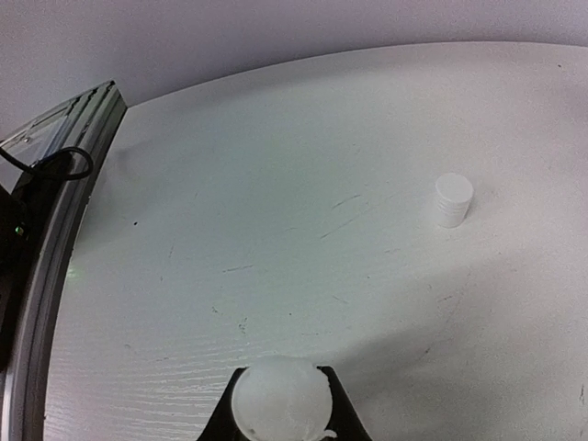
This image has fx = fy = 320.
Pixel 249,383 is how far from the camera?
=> 57 millimetres.
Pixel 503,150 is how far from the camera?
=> 172 millimetres.
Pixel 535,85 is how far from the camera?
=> 211 millimetres.
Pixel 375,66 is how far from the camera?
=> 255 millimetres.
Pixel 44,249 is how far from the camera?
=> 180 millimetres.
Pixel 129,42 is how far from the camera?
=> 253 millimetres.
